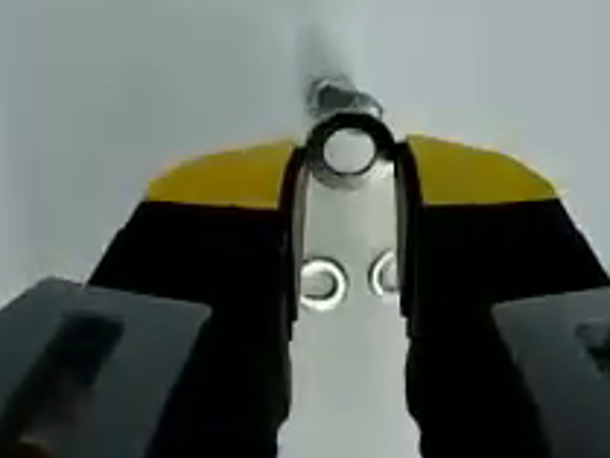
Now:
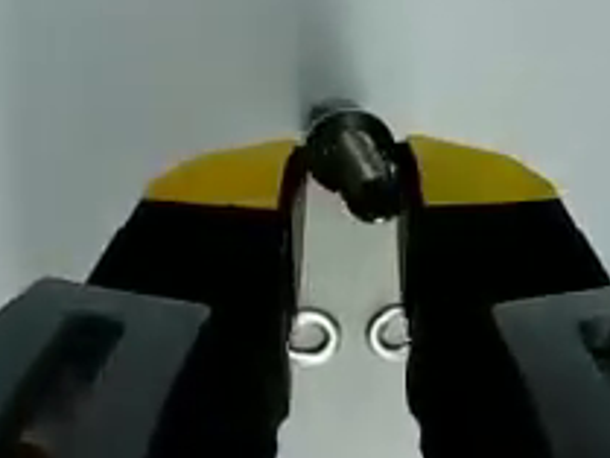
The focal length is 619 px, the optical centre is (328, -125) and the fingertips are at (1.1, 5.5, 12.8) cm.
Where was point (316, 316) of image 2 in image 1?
[324, 264]
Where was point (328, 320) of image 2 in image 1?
[334, 266]
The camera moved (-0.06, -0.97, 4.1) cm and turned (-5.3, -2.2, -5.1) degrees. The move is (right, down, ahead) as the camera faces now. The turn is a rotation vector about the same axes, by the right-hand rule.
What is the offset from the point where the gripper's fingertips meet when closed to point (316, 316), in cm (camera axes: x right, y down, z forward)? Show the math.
In image 1: (324, 264)
Lens distortion: too large to triangulate
Estimated depth ≈ 13.8 cm
Right of the camera ≈ -0.3 cm
Down from the camera ≈ 12.1 cm
Offset = (right, down, depth) − fingertips = (-0.3, 12.1, 13.8) − (1.1, 5.5, 12.8) = (-1.4, 6.6, 1.0) cm
Would closing now pinch that exact spot? no
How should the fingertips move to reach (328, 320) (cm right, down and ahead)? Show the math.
In image 1: (334, 266)
Lens distortion: too large to triangulate
Estimated depth ≈ 13.8 cm
Right of the camera ≈ 0.0 cm
Down from the camera ≈ 12.2 cm
Offset = (right, down, depth) − fingertips = (0.0, 12.2, 13.8) − (1.1, 5.5, 12.8) = (-1.1, 6.7, 1.0) cm
Would closing now pinch that exact spot? no
